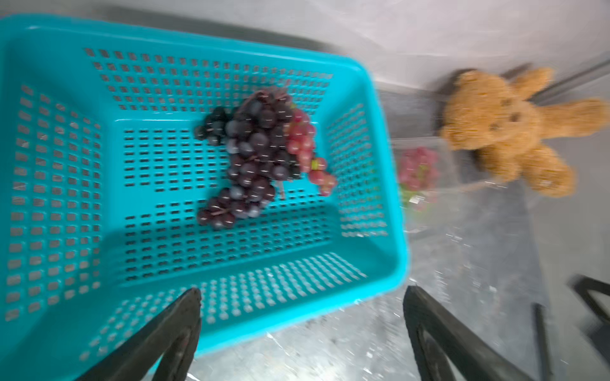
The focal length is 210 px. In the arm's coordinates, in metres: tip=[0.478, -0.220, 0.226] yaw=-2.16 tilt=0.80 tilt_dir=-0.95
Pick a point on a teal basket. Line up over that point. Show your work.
Teal basket: pixel (109, 173)
Spot straight below the gripper: (254, 266)
Gap right in the image: about -0.166 m
Gap up in the image: about 0.096 m
Image right, in the arm's axes = (cos(yaw), sin(yaw)) = (cos(-2.16), sin(-2.16)) = (-0.556, -0.831)
Image up, in the arm's axes = (-sin(yaw), cos(yaw)) = (0.831, -0.556)
Move = gap right * image right + gap up * image up = -0.166 * (-0.556, -0.831) + 0.096 * (0.831, -0.556) = (0.172, 0.085) m
Goal = tip + move = (0.478, -0.220) + (0.172, 0.085) = (0.650, -0.135) m
Distance to move = sqrt(0.172^2 + 0.085^2) = 0.192 m
Lined up already (within 0.02 m)? 0.192 >= 0.02, so no
